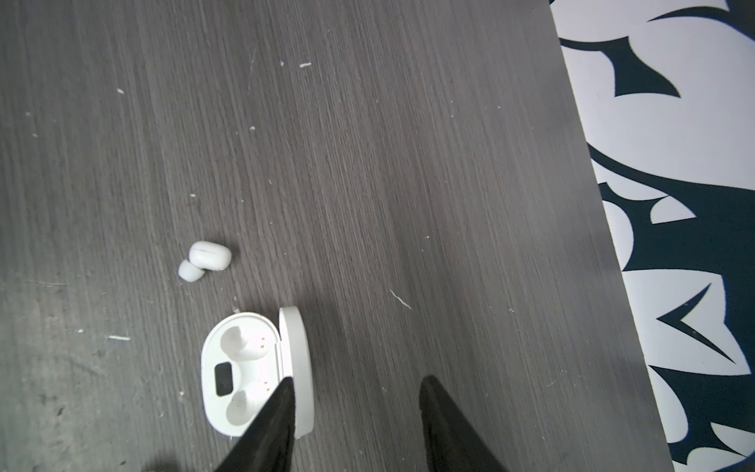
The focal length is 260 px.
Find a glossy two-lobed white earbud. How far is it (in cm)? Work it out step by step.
Location: (208, 254)
Edge pixels: (196, 242), (207, 269)
Span in pixels = √((207 − 196)² + (269 − 242)²) = 29 px
True span ≈ 1.6 cm
Depth = focal length × true span / span in pixels = 260 × 1.6 / 29 = 14.3 cm
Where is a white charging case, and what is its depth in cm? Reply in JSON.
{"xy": [250, 356], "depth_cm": 14.7}
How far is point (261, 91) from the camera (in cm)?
19.2
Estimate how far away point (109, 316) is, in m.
0.14
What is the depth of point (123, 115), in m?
0.16
